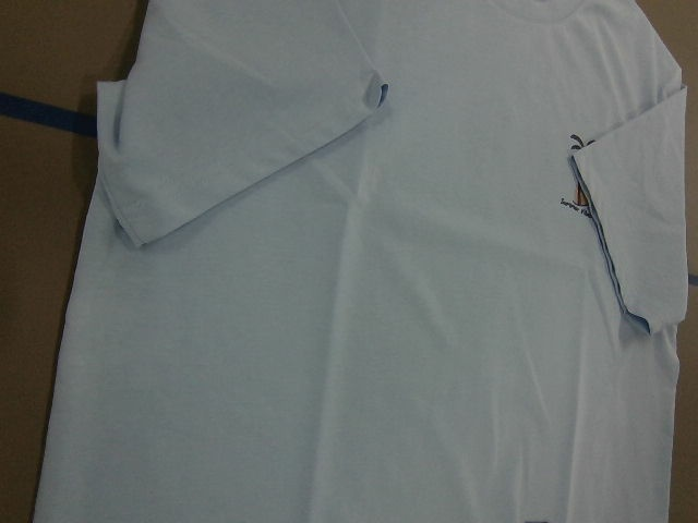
[request] depth from camera for pixel (213, 299)
[reply] 26.5 centimetres
[request] Pixel (295, 421) further away than pixel (406, 71)? Yes or no?
[reply] no
[request] Tell me the distance from the viewpoint to pixel (579, 286).
[reply] 41.9 centimetres
[request] Is pixel (504, 306) in excess of 18 centimetres from the lens? Yes or no?
[reply] yes
[request] Could you figure out which of pixel (492, 61) and pixel (208, 87) is farther away?
[reply] pixel (492, 61)
[request] What's the length of the vector from pixel (579, 286) to pixel (406, 71)?
[reply] 22.6 centimetres
